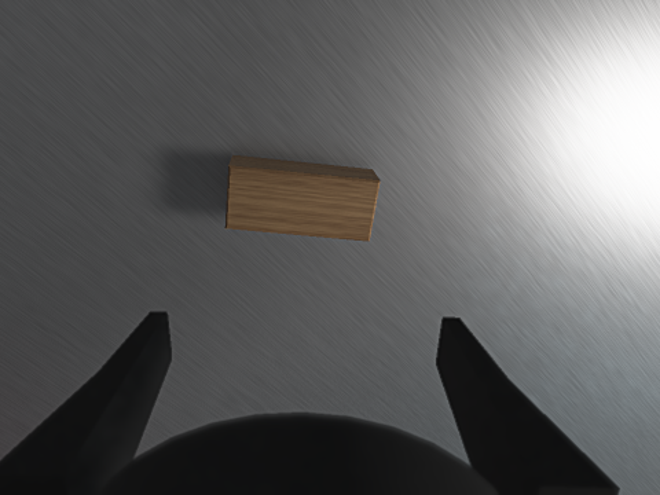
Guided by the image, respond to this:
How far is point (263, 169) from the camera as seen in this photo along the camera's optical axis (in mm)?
255

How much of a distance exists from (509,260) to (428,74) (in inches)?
5.09

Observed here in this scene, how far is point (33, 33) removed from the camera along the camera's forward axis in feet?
0.797

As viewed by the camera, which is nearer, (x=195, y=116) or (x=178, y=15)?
(x=178, y=15)

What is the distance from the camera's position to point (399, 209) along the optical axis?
299 millimetres

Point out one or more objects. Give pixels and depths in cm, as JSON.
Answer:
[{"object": "block", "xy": [300, 198], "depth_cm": 26.2}]

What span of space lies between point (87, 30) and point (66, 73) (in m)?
0.025

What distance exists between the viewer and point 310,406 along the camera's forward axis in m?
0.352

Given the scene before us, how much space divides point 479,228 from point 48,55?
26.2cm

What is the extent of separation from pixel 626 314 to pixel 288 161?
0.253 m

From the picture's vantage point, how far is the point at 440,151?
28.8cm

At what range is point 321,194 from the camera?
10.34 inches

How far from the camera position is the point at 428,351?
342 mm

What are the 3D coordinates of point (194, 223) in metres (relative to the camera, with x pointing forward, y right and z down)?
(0.291, -0.082, -0.014)

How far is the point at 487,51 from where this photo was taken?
0.268 metres

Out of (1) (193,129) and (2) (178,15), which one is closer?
(2) (178,15)

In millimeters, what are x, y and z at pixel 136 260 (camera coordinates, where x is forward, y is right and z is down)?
(296, -119, 8)
